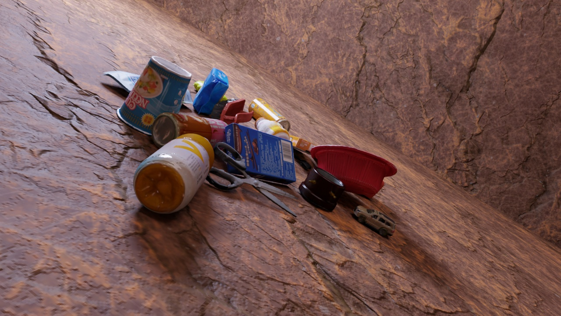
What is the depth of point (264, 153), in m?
0.722
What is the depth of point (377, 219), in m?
0.808
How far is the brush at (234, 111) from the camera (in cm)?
94.6
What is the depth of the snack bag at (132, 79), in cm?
83.0
